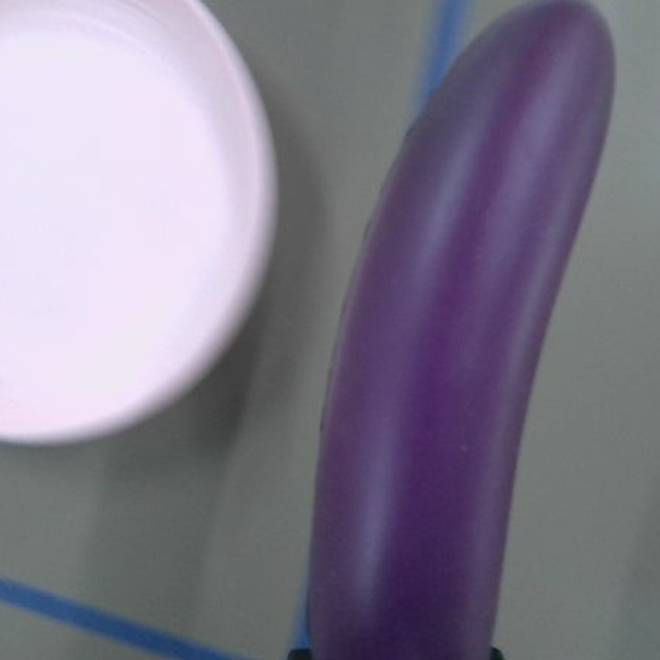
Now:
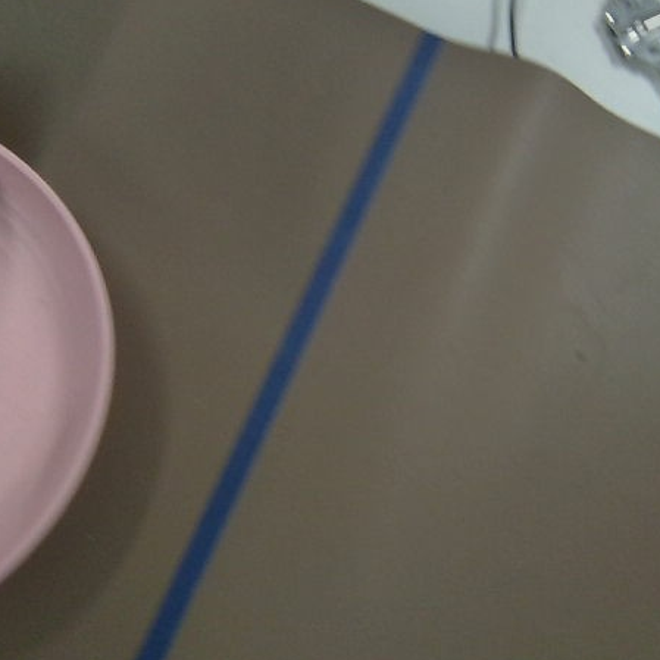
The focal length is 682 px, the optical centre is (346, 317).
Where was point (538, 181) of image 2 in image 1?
out of view
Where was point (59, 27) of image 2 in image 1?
out of view
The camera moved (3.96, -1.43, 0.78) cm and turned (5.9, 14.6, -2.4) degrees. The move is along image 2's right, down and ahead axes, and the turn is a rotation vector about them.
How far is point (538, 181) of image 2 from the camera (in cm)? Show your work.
Same point in image 1: out of view, so can't triangulate
Depth by eye ≈ 30.6 cm
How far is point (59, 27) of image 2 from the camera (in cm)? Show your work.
Same point in image 1: out of view, so can't triangulate
Depth by eye ≈ 28.0 cm
